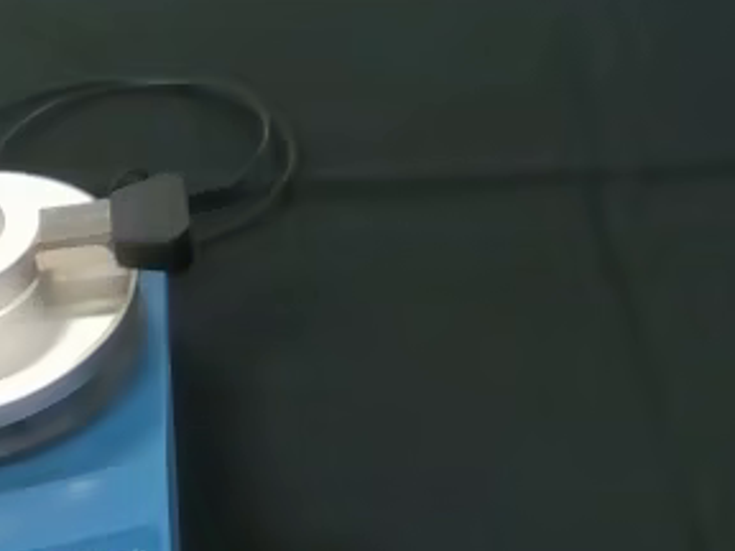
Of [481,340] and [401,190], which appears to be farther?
[401,190]

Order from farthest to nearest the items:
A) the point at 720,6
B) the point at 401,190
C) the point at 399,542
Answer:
the point at 720,6
the point at 401,190
the point at 399,542

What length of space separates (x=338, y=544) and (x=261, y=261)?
0.177 m

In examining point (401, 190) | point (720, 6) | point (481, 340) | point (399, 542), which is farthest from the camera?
point (720, 6)

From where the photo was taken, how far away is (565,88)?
2.786 feet

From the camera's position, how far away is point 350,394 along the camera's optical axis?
67.7 cm

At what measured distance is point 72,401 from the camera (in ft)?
1.900

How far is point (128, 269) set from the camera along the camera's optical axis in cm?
59.6

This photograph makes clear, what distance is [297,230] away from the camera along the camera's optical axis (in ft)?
2.496

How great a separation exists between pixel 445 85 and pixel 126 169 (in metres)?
0.182

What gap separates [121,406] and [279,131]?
0.268 meters

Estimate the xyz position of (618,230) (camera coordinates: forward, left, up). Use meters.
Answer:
(0.756, -0.122, 0.022)

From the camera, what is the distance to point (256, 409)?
0.672 m

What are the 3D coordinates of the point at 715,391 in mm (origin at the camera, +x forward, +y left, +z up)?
(674, -150, -50)

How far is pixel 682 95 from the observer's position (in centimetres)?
84.1

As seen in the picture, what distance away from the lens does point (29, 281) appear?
1.915ft

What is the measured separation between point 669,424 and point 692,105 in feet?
0.775

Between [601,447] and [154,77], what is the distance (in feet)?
1.160

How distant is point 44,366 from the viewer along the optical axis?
57.0 centimetres

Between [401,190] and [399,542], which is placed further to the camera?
[401,190]

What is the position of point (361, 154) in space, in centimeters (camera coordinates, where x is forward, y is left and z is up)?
(80.8, 0.3, 6.3)

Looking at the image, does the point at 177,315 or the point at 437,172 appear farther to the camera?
the point at 437,172

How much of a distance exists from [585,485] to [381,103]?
284 millimetres
